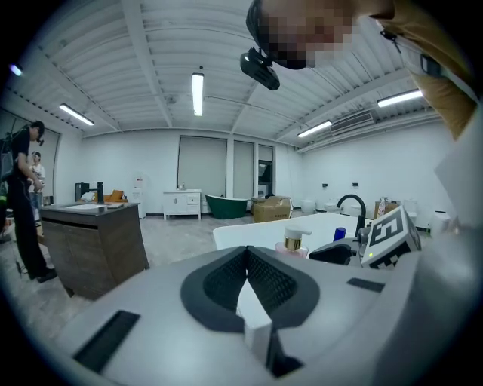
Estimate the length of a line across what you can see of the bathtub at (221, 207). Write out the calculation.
Real size ≈ 104.6 cm
Endpoints: (209, 206), (245, 210)
Apparent size = √((245 - 209)² + (210 - 206)²) = 36 px
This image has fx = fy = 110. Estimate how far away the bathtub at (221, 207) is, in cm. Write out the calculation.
Depth = focal length × real size / apparent size = 110 × 104.6 / 36 = 319.6 cm
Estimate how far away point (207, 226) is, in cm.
240.8
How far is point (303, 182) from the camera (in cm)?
460.0
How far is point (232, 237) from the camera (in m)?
0.737
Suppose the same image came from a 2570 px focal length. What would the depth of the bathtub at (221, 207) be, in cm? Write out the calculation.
Depth = focal length × real size / apparent size = 2570 × 104.6 / 36 = 7467.3 cm
